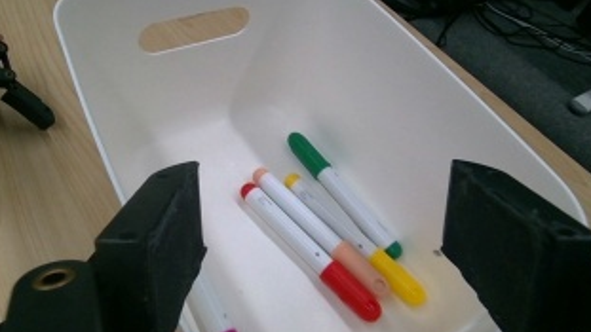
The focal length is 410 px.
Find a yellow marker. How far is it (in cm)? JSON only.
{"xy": [405, 285], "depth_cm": 28.7}
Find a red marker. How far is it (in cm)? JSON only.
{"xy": [337, 277], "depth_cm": 28.3}
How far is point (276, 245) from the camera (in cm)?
30.8
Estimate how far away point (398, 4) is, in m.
1.66
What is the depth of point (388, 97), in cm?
27.9
